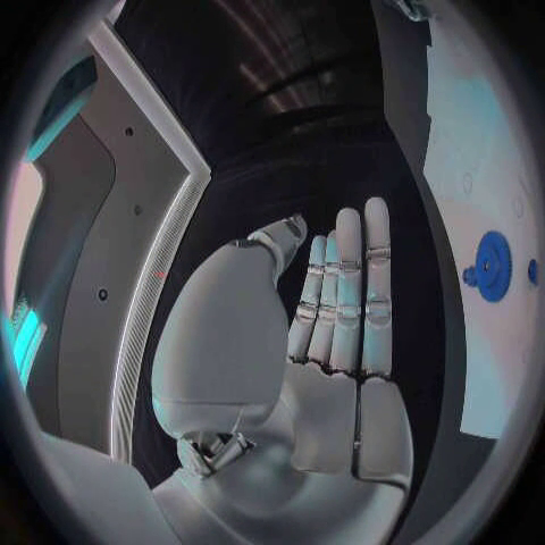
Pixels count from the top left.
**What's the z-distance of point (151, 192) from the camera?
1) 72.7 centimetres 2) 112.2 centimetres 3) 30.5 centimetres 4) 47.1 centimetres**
2

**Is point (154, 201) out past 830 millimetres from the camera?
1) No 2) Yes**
2

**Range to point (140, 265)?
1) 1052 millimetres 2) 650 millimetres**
1

